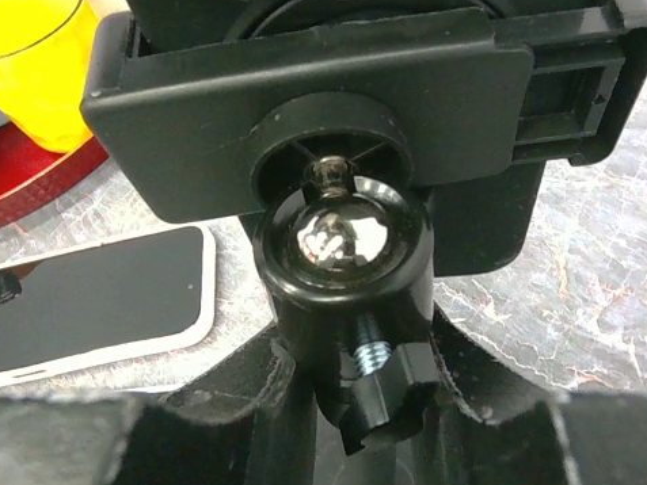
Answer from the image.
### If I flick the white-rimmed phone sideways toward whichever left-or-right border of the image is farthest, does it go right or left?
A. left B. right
B

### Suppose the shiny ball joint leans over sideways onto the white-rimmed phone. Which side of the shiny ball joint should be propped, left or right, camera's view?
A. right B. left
B

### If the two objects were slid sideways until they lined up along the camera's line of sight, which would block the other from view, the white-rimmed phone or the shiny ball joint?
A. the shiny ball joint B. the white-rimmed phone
A

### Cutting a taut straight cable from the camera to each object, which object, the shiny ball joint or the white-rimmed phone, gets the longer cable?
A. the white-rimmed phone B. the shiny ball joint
A

